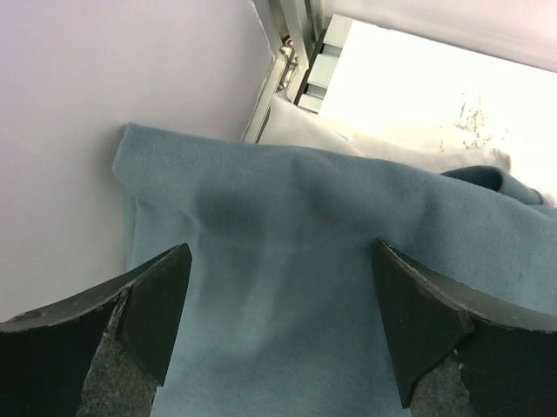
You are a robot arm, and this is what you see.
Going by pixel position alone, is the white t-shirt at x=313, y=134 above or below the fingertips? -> The white t-shirt at x=313, y=134 appears above the fingertips in the photo.
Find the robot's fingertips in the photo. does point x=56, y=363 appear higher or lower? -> In the photo, point x=56, y=363 appears lower than the robot's fingertips.
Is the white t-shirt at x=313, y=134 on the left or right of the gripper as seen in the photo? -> To grasp the white t-shirt at x=313, y=134, the jaws have to slide right.
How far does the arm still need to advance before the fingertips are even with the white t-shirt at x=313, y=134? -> The approach depth from the fingertips to the white t-shirt at x=313, y=134 is about 0.082 m.
